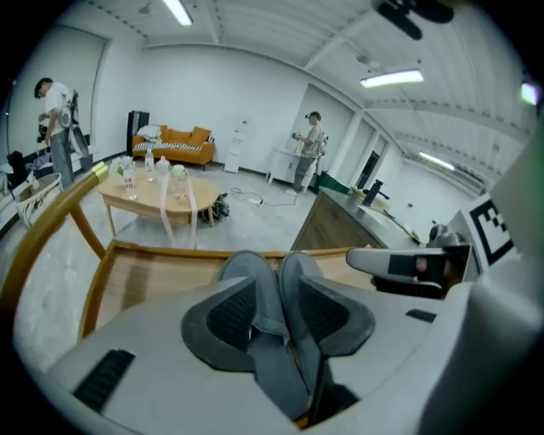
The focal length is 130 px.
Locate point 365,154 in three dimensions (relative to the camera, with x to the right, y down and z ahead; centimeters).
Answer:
(276.9, -188.9, 325.0)

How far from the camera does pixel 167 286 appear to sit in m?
0.152

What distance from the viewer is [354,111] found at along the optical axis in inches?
100.30

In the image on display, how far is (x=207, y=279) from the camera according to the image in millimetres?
190

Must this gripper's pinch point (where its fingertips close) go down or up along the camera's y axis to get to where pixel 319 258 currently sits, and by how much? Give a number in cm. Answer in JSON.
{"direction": "down", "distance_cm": 5.9}

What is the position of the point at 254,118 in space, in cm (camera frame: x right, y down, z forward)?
(-44.6, -206.4, 232.8)

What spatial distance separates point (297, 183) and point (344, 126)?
2226mm

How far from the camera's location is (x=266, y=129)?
250.1 cm

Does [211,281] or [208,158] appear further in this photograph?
[208,158]

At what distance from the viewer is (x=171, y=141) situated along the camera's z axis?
2.019m

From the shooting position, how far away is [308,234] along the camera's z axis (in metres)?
0.735

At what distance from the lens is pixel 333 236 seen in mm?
546

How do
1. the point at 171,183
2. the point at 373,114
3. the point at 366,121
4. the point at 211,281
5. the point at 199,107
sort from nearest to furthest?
the point at 211,281, the point at 171,183, the point at 199,107, the point at 373,114, the point at 366,121

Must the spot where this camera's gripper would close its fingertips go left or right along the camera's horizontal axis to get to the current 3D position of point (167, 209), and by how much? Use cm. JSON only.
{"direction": "left", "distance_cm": 58.2}

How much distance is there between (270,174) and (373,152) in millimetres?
3530

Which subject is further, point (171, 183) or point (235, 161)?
point (235, 161)

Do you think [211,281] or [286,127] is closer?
[211,281]

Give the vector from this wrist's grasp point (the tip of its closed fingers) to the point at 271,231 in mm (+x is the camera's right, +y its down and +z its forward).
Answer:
(-53, 126, 1323)

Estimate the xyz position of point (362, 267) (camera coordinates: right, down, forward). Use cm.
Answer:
(9.3, 5.5, 11.7)

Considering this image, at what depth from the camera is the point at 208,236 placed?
1.075m

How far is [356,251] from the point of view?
0.427 ft

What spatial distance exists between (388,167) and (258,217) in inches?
186.93

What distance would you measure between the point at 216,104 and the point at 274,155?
1673 millimetres

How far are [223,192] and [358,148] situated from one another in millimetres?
3883

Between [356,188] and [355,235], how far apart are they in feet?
12.839

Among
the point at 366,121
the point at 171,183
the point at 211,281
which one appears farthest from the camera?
the point at 366,121

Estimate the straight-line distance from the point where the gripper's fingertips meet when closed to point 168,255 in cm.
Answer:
21.3
